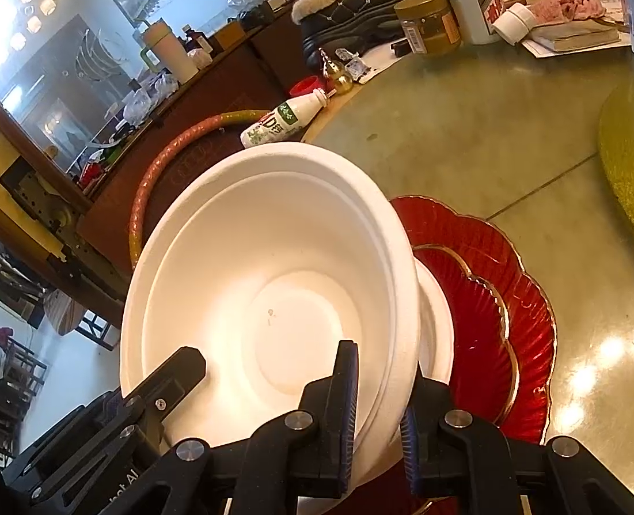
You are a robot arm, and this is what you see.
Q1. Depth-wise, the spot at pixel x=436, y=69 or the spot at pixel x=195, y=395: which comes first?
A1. the spot at pixel x=195, y=395

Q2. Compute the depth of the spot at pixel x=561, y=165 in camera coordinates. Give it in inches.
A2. 9.3 inches

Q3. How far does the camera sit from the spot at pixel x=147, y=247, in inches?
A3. 6.7 inches

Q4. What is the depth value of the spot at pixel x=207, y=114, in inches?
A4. 44.0 inches

